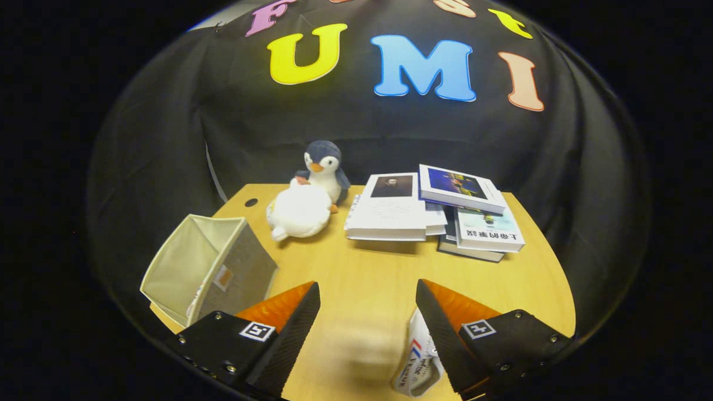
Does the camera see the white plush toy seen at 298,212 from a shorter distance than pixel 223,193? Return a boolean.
True
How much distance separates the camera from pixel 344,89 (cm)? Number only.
58.4
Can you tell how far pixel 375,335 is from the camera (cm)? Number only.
25.7
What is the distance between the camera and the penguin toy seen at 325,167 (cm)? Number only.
51.5
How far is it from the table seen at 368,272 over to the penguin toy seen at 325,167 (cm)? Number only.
32.6
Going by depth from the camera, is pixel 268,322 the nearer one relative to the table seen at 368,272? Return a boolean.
True
